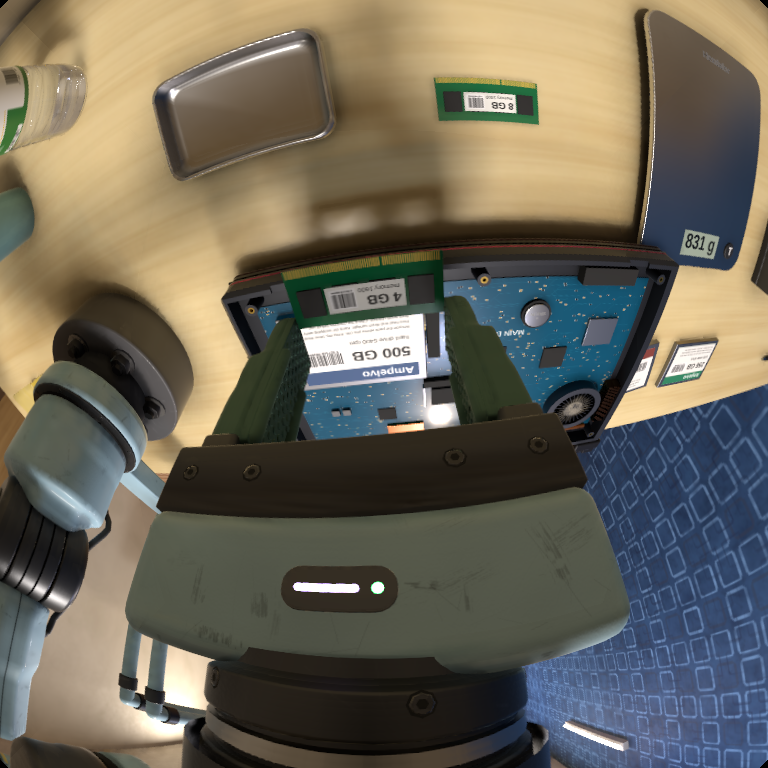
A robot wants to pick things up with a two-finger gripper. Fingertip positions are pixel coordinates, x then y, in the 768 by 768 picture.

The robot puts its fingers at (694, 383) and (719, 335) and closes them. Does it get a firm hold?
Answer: No

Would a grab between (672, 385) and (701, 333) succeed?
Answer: Yes

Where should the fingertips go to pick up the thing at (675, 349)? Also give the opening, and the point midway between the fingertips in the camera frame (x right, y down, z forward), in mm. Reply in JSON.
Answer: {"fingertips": [[676, 385], [701, 332]], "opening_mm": 90, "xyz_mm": [394, -31, 286]}

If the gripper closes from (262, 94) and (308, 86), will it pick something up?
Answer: No

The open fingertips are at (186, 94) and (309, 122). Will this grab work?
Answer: No

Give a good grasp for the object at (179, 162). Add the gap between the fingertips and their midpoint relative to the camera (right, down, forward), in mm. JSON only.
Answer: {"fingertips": [[232, 47], [259, 166]], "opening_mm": 90, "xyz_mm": [-86, -171, 133]}

